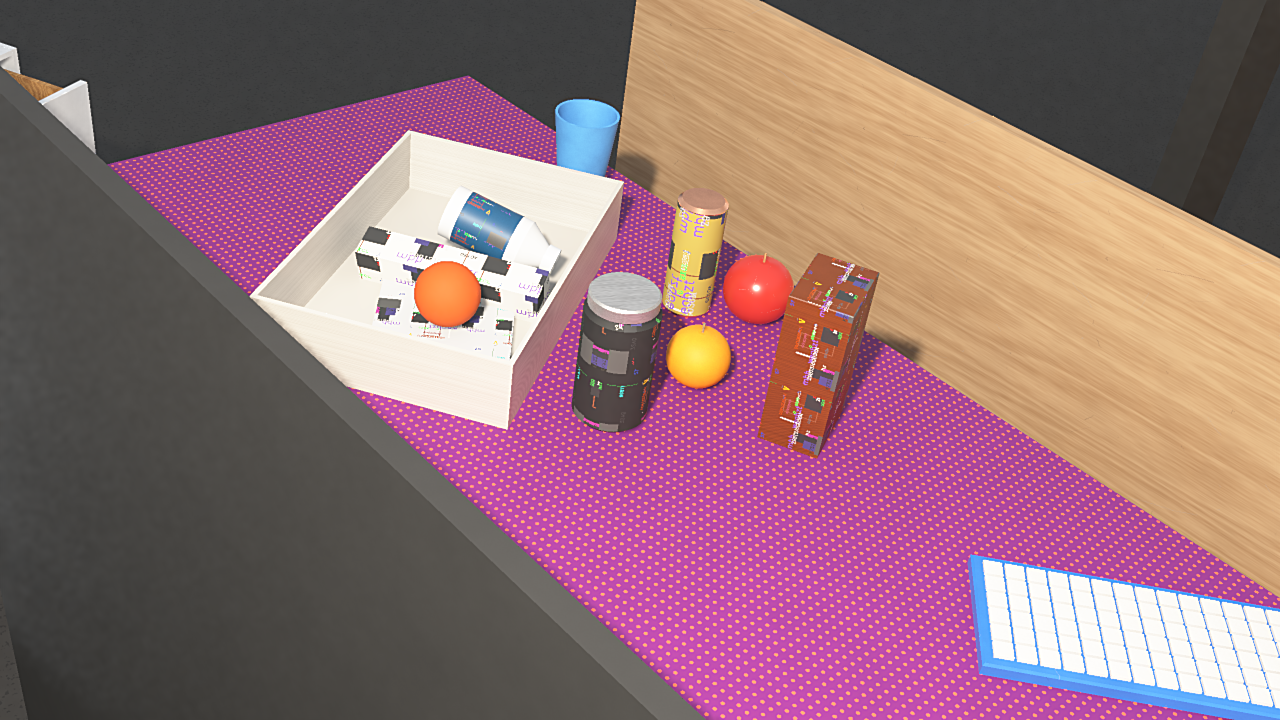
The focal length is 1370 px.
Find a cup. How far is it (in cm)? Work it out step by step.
Location: (585, 135)
Opposite edges: (556, 128), (613, 142)
Apparent span = √((613 − 556)² + (142 − 128)²) = 59 px
Actual span ≈ 6.9 cm
Depth = focal length × actual span / apparent span = 1370 × 6.9 / 59 = 160.2 cm
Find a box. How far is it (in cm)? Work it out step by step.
Location: (816, 354)
Opposite edges: (790, 448), (840, 260)
Apparent span = √((840 − 790)² + (448 − 260)²) = 195 px
Actual span ≈ 18.5 cm
Depth = focal length × actual span / apparent span = 1370 × 18.5 / 195 = 130.0 cm
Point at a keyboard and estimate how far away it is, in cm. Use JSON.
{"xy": [1125, 640], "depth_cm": 113.7}
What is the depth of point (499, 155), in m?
1.561
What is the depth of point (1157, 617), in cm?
116.2
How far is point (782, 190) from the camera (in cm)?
196.5
